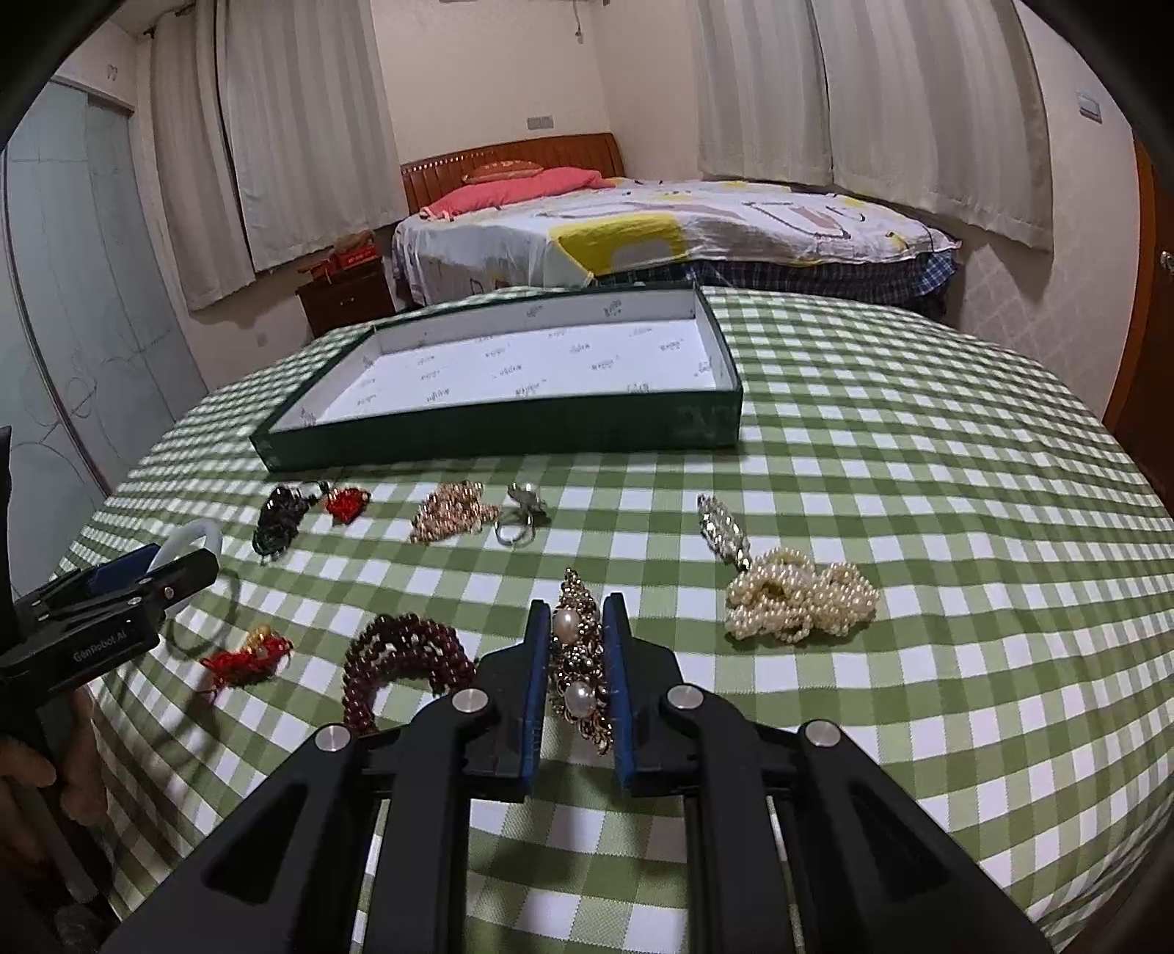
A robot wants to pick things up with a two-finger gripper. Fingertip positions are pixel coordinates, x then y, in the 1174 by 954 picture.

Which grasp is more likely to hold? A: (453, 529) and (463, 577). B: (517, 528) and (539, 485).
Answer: B

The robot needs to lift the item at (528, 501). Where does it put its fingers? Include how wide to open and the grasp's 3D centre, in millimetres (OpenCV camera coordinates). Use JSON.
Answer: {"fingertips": [[525, 534], [538, 481]], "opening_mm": 36, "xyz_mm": [-19, 2, 203]}

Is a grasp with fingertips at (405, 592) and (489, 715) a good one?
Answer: Yes

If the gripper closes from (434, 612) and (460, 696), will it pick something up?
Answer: Yes

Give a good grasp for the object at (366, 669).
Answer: [[318, 690], [508, 672]]

